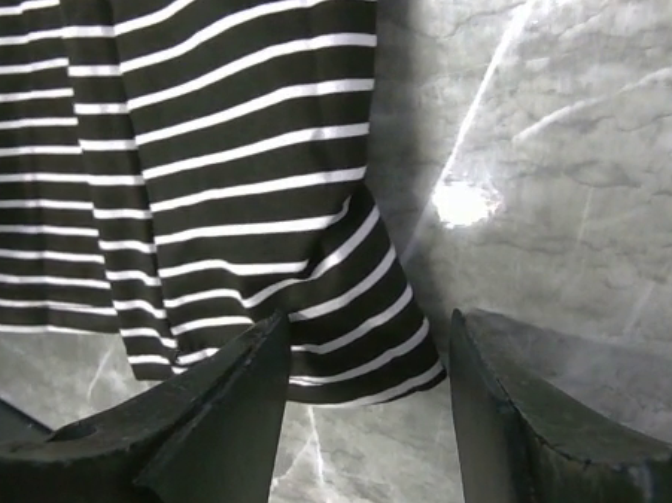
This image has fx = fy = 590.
Q: closest to cam between pixel (257, 298) and pixel (216, 401)?
A: That's pixel (216, 401).
Q: What's the camera's distance to pixel (2, 256)? Round it.
A: About 24cm from the camera.
Q: What distance separates pixel (280, 411) from pixel (632, 58)? Round it.
A: Estimated: 11cm.
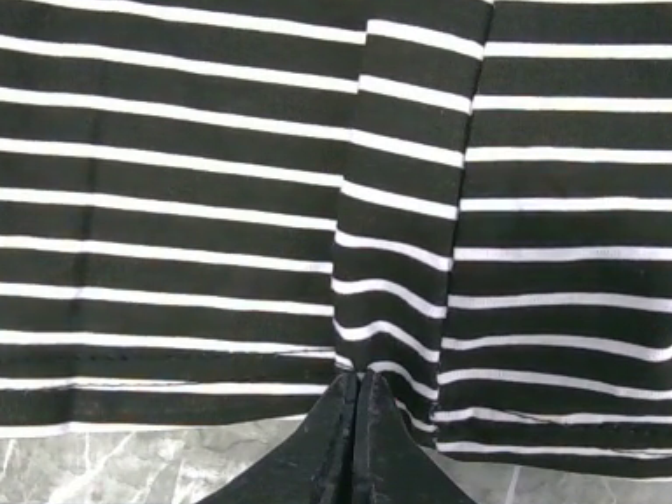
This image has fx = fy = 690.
Q: What's the camera's distance to pixel (149, 273)? Round it.
A: About 15cm from the camera.
Q: What distance separates pixel (518, 189) from pixel (121, 144)? Round it.
A: Estimated: 8cm.
